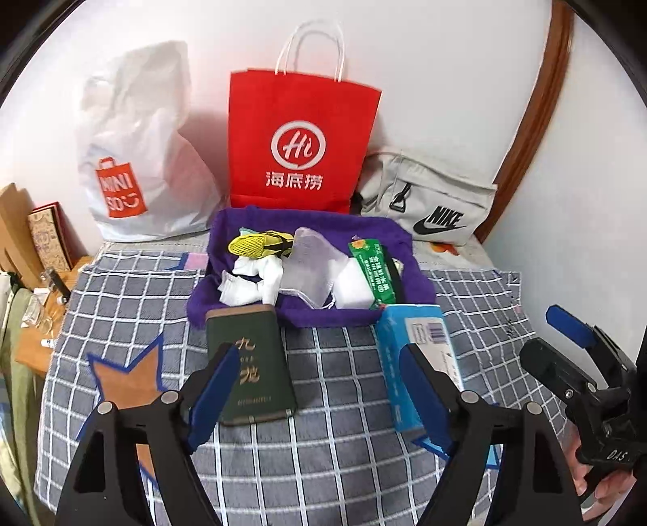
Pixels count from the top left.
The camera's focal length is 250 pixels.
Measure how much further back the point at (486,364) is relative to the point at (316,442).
Just about 8.9 cm.

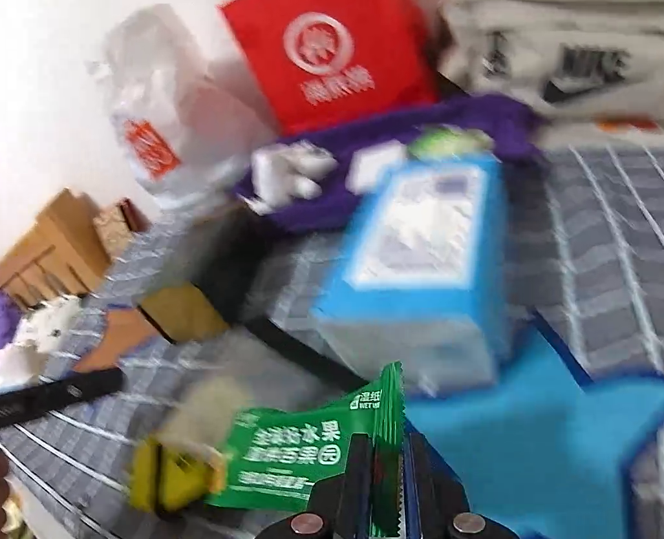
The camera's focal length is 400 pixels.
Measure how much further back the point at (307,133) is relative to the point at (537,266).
Just about 29.6 cm.

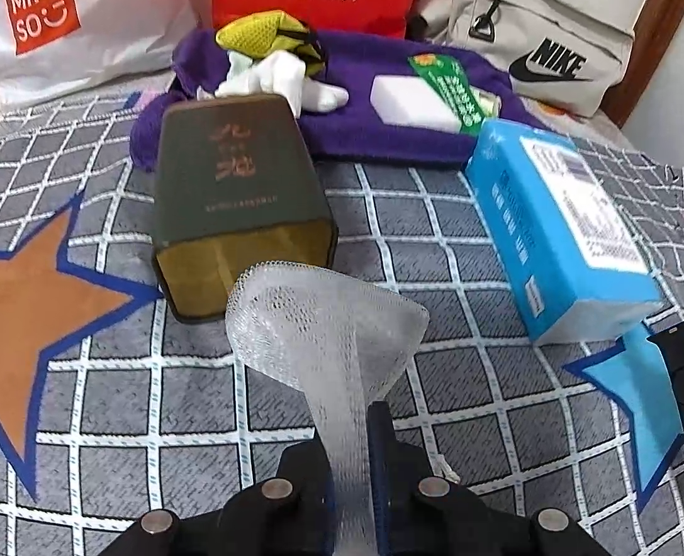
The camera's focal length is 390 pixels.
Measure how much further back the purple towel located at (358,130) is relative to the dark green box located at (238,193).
Just about 9.8 cm.

